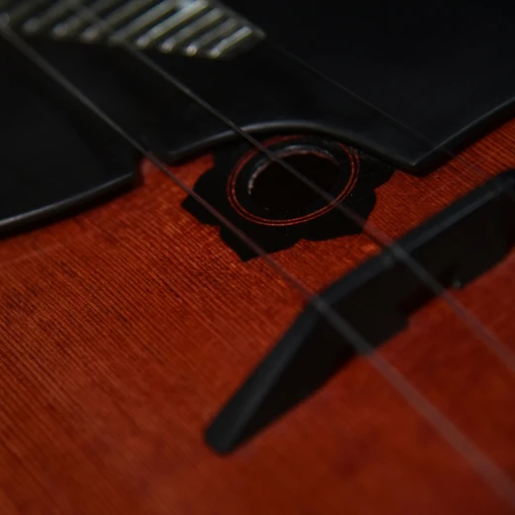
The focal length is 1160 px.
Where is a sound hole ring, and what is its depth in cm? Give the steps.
Location: (286, 151)
Edges: (227, 194), (358, 162)
Size in the image = √((358 − 227)² + (194 − 162)²) = 135 px
True size ≈ 2.6 cm
Depth = focal length × true size ÷ size in the image = 1160 × 2.6 ÷ 135 = 22.3 cm
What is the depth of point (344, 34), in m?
0.241
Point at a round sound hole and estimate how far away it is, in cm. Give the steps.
Location: (290, 187)
Edges: (227, 196), (357, 164)
Size in the image = √((357 − 227)² + (196 − 164)²) = 134 px
True size ≈ 2.7 cm
Depth = focal length × true size ÷ size in the image = 1160 × 2.7 ÷ 134 = 23.4 cm
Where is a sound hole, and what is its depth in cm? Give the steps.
Location: (290, 184)
Edges: (251, 196), (336, 165)
Size in the image = √((336 − 251)² + (196 − 165)²) = 90 px
True size ≈ 1.8 cm
Depth = focal length × true size ÷ size in the image = 1160 × 1.8 ÷ 90 = 23.2 cm
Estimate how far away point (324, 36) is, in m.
0.243
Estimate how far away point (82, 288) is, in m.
0.219
